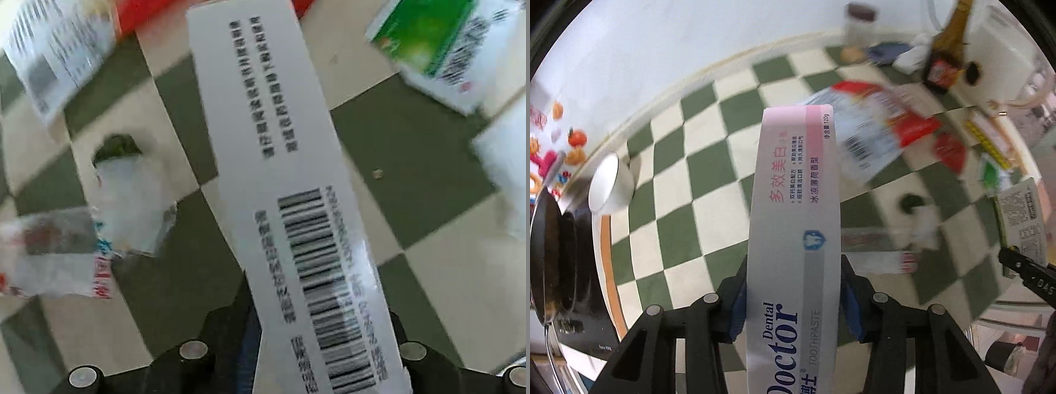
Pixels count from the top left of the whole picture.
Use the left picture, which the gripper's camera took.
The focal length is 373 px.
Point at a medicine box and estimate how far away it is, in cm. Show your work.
Position in the image: (279, 173)
Opposite edges: (231, 239), (358, 204)
Span in the image = √((358 - 231)² + (239 - 204)²) = 132 px
Actual span ≈ 2.5 cm
Distance from the camera = focal length · actual span / span in the image = 373 · 2.5 / 132 = 7.1 cm
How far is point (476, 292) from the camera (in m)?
0.207
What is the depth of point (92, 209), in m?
0.261
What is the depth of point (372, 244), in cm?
22.0
